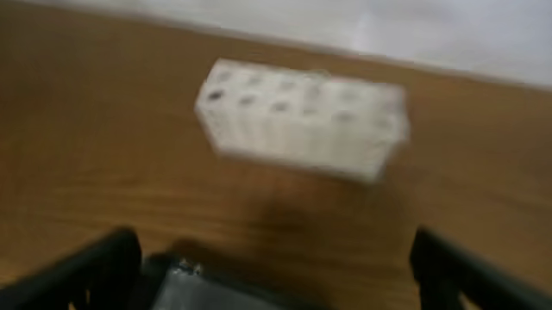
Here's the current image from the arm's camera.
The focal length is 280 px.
The distance from the camera to pixel (x=84, y=137) is 35.9 cm.
The distance between the camera and pixel (x=285, y=105) comes out to 25.6 cm.
Weighing pixel (x=134, y=89) against pixel (x=40, y=263) for camera distance, the nearer is pixel (x=40, y=263).
In this image, the depth of pixel (x=258, y=127) is roughly 28.4 cm.
A string stretched from pixel (x=332, y=253) to pixel (x=84, y=137) would measure 33.4 cm.
Pixel (x=332, y=253) lies at roughly 27.5 cm from the camera.
Pixel (x=80, y=263) lies at roughly 7.5 cm from the camera.
